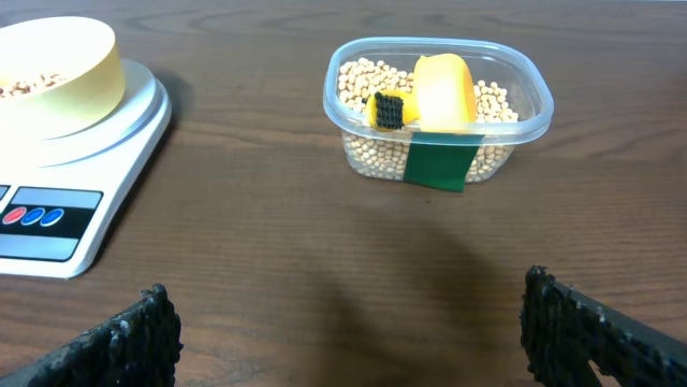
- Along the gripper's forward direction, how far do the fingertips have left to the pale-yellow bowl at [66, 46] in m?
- The forward offset of the pale-yellow bowl from the gripper's fingertips along the gripper's pointing direction is 0.255 meters.
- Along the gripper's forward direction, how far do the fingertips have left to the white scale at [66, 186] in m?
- The forward offset of the white scale from the gripper's fingertips along the gripper's pointing direction is 0.162 meters.
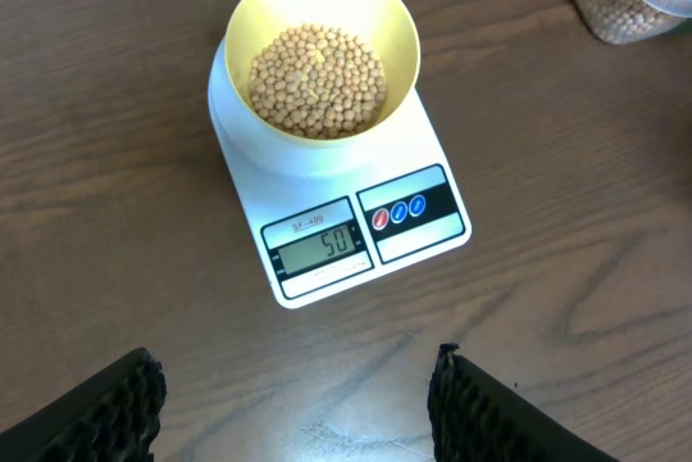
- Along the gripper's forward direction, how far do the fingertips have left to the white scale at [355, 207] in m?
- The forward offset of the white scale from the gripper's fingertips along the gripper's pointing direction is 0.205 meters.
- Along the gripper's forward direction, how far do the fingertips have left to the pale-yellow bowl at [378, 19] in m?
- The forward offset of the pale-yellow bowl from the gripper's fingertips along the gripper's pointing direction is 0.239 meters.
